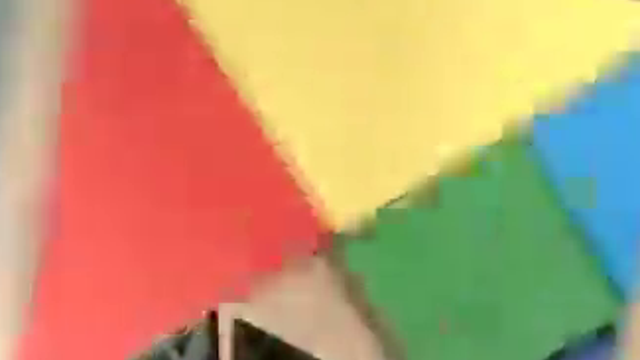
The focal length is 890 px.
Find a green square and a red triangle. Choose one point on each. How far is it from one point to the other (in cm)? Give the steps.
Green square: pixel (477, 270), depth ≈ 15.3 cm
Red triangle: pixel (176, 201), depth ≈ 15.6 cm
Gap in the image plane ≈ 5.4 cm
Depth gap = 15.6 − 15.3 = 0.3 cm
Distance = √(gap in the image plane² + depth gap²) = √(5.4² + 0.3²) = 5.4 cm
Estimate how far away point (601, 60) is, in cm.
14.6
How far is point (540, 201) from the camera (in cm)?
15.1
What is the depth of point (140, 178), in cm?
15.6
